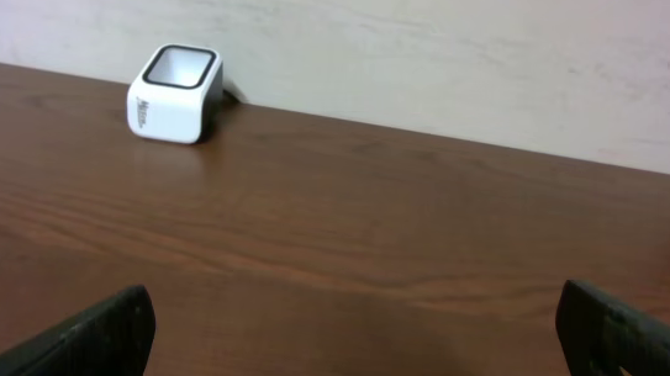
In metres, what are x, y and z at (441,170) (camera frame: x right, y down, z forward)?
(0.134, -0.022, 0.500)

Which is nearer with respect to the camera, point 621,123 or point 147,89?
point 147,89

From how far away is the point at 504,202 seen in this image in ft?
1.495

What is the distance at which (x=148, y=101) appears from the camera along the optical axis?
0.451 m

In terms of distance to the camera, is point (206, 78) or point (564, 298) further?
point (206, 78)

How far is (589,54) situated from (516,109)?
0.111 meters

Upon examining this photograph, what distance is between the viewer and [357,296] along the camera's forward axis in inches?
12.30

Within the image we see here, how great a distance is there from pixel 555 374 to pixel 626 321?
0.248 metres

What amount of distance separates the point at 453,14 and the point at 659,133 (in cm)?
34.6

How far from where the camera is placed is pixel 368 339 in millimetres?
281

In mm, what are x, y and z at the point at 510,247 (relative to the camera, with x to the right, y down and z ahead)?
(172, 58, 388)

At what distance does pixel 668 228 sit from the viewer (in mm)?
452

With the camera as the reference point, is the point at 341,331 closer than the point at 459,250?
Yes

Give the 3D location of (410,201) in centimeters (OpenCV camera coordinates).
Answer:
(8.2, 1.4, 43.4)

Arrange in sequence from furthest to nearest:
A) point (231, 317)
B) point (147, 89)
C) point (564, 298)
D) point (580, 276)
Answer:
point (147, 89)
point (580, 276)
point (231, 317)
point (564, 298)

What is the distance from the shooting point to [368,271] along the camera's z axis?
337 millimetres

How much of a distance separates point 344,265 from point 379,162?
19.3cm

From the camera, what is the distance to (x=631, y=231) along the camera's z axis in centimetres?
43.9

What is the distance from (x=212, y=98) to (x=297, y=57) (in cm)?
13.6

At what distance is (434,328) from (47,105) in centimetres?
53.7

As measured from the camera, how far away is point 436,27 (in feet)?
1.685

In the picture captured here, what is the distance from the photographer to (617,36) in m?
0.492

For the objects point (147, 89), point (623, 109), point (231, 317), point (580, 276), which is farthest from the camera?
point (623, 109)
